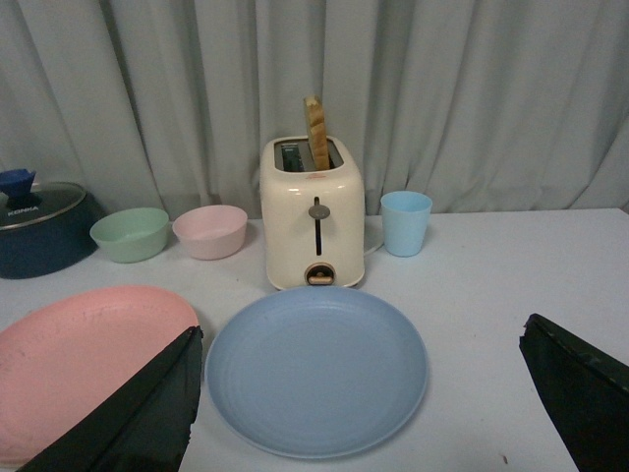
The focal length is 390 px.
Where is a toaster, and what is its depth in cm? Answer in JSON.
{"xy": [313, 208], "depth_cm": 44.2}
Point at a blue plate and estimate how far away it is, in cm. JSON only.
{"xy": [317, 369], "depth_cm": 41.5}
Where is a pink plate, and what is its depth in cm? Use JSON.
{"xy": [77, 348], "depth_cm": 44.9}
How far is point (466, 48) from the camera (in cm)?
56.6
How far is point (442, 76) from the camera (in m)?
0.57
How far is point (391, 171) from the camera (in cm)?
66.3
